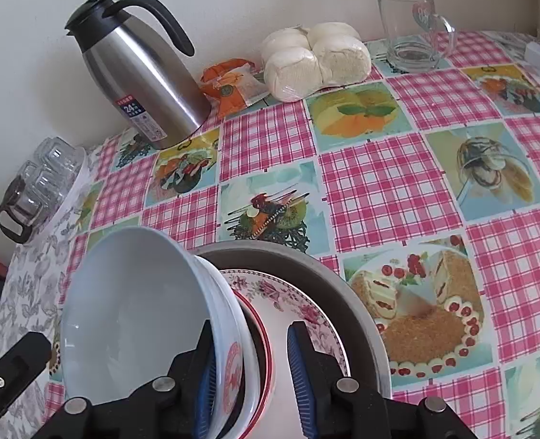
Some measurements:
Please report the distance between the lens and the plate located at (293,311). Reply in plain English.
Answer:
Depth: 20.0 centimetres.
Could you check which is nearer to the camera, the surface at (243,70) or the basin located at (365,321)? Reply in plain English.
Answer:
The basin located at (365,321) is the nearer one.
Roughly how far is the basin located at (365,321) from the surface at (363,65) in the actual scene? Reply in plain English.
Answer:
It comes to 33.0 centimetres.
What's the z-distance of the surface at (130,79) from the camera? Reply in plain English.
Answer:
Close to 35.0 centimetres.
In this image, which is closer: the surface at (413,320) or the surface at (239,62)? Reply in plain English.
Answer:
The surface at (413,320) is nearer.
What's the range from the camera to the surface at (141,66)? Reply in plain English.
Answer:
Around 34.6 centimetres.
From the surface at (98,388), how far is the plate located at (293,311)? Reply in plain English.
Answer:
They're about 13.8 centimetres apart.
